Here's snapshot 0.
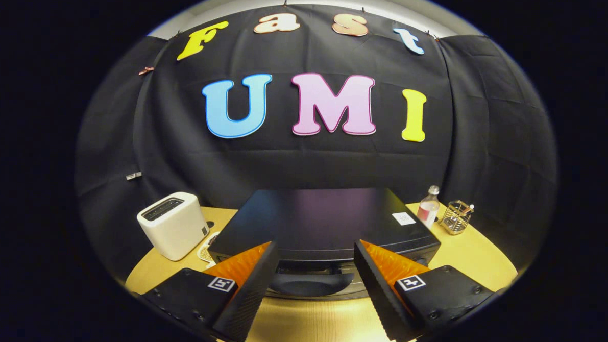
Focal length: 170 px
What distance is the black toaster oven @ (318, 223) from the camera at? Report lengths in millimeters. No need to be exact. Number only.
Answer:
248
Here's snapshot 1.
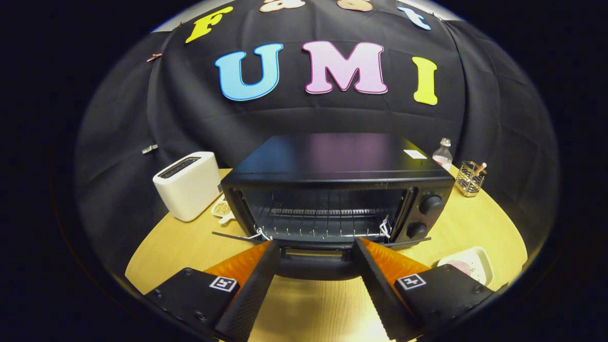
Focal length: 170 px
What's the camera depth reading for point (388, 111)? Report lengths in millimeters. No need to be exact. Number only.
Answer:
643
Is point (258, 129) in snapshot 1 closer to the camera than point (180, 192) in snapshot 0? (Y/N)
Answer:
N.
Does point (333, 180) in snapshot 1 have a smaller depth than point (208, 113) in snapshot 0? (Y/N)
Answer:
Y.
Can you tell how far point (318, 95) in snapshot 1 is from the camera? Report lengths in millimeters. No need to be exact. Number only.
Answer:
644
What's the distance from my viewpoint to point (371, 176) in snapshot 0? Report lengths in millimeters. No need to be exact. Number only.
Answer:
724
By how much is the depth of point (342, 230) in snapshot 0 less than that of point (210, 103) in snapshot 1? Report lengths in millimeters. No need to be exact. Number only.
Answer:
439
